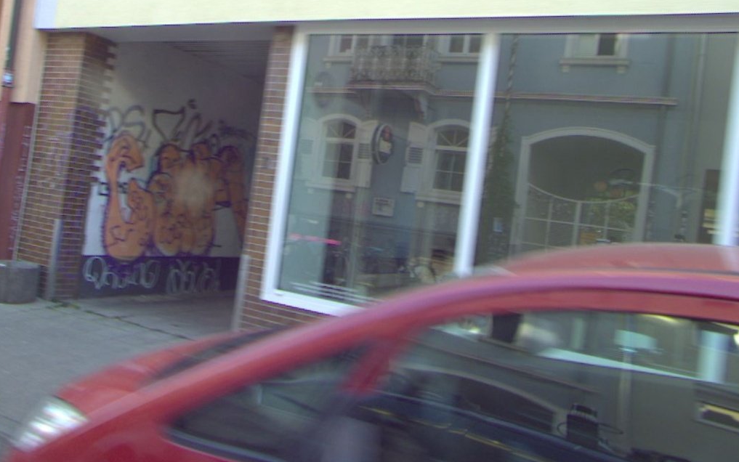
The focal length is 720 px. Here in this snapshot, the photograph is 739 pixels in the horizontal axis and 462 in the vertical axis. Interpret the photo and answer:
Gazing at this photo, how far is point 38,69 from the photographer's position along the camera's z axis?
7382 mm

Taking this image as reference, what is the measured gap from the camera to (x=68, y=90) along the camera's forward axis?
23.8ft

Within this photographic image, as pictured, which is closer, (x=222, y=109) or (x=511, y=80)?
(x=511, y=80)

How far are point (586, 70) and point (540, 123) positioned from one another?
300cm

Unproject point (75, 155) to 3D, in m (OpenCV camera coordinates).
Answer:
(-3.15, -0.77, 7.30)

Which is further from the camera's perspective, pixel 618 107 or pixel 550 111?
pixel 550 111

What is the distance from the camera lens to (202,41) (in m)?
7.04

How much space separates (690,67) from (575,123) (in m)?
3.43

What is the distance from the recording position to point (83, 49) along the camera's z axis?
7.20 meters

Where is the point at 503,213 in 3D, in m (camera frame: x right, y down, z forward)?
(1.96, -0.26, 11.09)

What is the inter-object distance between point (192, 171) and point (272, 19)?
3.57m

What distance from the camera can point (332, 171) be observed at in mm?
6930

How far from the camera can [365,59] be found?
737cm

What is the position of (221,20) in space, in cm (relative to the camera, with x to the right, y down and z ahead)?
(-135, -183, 630)

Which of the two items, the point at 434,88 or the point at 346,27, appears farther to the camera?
the point at 434,88

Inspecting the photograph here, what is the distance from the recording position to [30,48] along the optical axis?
728cm

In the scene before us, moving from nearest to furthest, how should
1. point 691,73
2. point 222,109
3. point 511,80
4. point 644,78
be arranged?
point 691,73 → point 644,78 → point 511,80 → point 222,109

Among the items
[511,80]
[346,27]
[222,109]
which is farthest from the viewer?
[222,109]

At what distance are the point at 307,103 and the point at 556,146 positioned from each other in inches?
216

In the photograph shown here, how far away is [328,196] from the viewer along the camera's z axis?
691 cm

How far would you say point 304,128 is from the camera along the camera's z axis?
250 inches

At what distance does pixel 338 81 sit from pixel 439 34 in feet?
4.66

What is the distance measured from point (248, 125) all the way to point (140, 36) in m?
3.17
